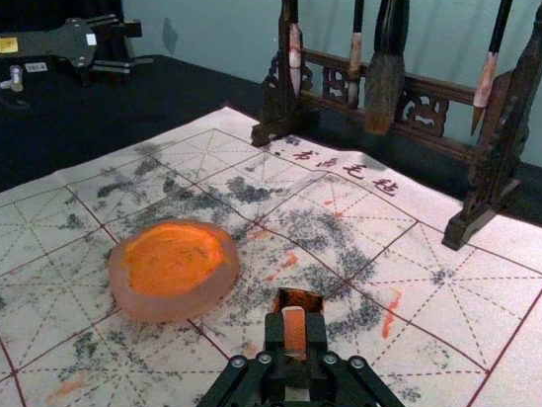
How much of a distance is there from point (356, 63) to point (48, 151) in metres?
0.384

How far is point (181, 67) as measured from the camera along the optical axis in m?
0.764

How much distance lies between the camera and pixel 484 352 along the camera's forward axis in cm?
22.5

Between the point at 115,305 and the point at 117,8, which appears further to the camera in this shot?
the point at 117,8

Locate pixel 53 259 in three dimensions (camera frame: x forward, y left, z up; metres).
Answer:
(0.320, 0.178, -0.046)

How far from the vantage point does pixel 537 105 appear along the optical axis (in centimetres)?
36.9

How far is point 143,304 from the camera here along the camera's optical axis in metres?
0.256

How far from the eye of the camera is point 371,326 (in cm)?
24.6

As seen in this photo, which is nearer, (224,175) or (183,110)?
(224,175)

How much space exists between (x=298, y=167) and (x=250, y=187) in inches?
2.38

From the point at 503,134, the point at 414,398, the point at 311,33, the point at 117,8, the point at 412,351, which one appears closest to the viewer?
the point at 414,398

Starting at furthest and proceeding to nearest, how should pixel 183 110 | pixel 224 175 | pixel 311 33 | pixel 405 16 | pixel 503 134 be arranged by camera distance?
pixel 183 110 → pixel 311 33 → pixel 224 175 → pixel 405 16 → pixel 503 134

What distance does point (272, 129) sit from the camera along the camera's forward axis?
0.465 meters

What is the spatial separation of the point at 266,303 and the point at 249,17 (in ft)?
1.679

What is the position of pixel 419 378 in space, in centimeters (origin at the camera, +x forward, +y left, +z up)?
(21.5, -8.3, -9.8)

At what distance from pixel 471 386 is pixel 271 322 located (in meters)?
0.134

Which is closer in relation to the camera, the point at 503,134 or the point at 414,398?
the point at 414,398

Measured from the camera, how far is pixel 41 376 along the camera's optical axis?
0.232m

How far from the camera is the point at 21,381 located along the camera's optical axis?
0.756 ft

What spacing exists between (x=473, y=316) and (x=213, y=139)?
0.349m

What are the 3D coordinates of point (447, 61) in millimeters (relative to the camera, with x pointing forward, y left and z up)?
(417, -193, 155)

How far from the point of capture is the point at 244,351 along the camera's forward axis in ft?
0.773

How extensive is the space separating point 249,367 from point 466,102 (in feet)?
0.855
